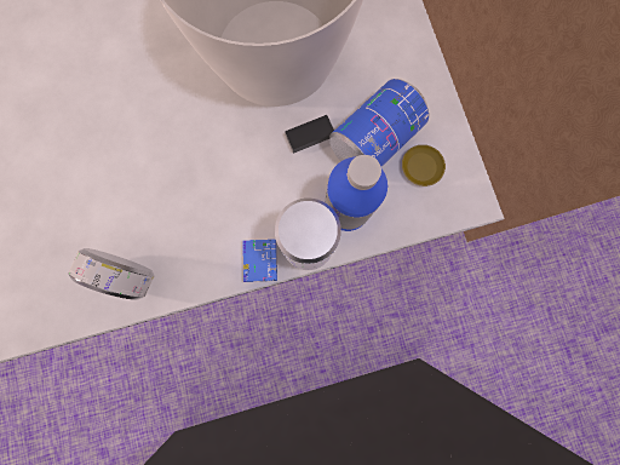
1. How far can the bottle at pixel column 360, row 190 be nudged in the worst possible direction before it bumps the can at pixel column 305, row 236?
0.8 centimeters
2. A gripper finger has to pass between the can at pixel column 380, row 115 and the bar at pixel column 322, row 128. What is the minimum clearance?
1.1 centimeters
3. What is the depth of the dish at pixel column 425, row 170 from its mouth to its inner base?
0.7 centimeters
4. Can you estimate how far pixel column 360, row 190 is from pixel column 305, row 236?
6.9 centimeters
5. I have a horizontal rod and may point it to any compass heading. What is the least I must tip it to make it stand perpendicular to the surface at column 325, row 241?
90 deg
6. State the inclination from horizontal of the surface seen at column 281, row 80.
80 deg
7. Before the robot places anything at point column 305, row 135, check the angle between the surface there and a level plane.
0 deg
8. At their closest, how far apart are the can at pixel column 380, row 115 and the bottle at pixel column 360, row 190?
0.8 centimeters
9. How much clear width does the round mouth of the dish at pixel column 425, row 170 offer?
5.5 centimeters
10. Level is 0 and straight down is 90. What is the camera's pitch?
81 deg
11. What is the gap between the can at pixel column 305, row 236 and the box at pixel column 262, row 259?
0.8 centimeters
